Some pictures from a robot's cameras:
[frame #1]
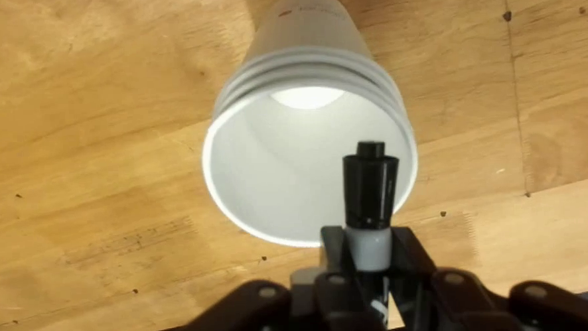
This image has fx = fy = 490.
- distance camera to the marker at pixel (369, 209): 15.2cm
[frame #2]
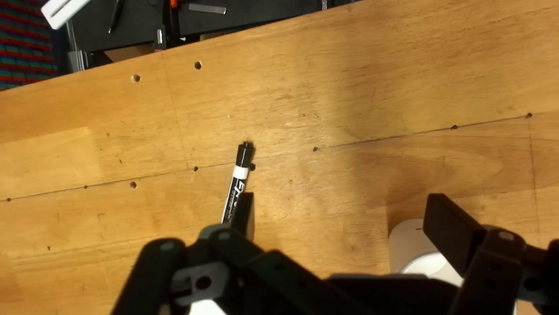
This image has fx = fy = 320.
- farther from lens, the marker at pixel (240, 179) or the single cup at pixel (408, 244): the marker
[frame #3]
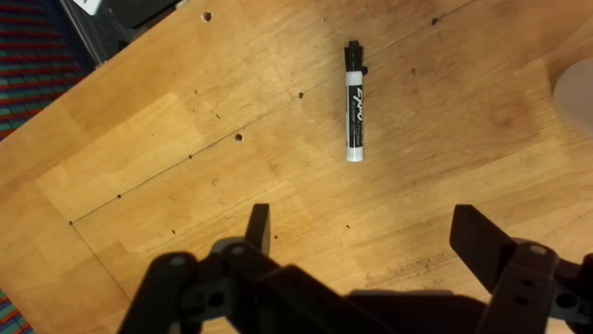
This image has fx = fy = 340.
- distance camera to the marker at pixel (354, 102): 34.4cm
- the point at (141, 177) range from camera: 44.4cm
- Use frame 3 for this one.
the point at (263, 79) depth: 37.2cm
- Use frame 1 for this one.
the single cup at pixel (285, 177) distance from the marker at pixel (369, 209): 10.8cm
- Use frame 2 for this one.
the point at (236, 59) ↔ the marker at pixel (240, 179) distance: 13.5cm
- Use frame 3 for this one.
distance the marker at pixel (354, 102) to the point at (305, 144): 7.5cm
